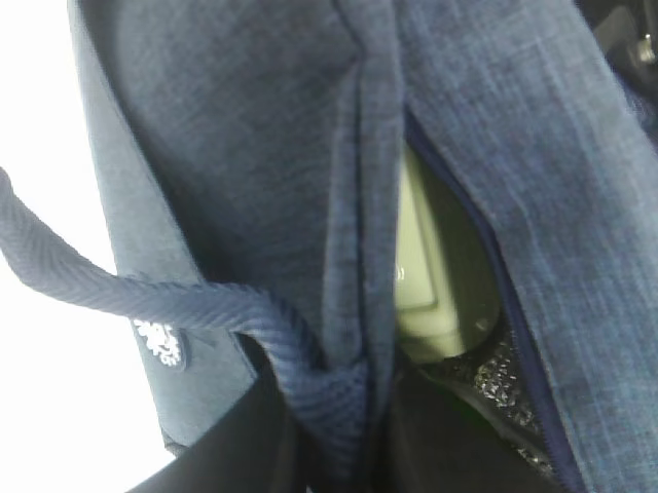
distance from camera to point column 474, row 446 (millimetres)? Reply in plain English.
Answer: The depth is 71 millimeters.
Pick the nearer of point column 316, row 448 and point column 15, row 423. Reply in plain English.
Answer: That would be point column 316, row 448.
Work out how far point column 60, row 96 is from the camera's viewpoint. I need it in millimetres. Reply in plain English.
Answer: Roughly 247 millimeters.
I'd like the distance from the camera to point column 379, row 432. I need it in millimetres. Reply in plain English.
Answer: Roughly 85 millimeters from the viewpoint.
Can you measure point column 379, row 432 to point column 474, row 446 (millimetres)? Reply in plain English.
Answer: Best guess: 18 millimeters.
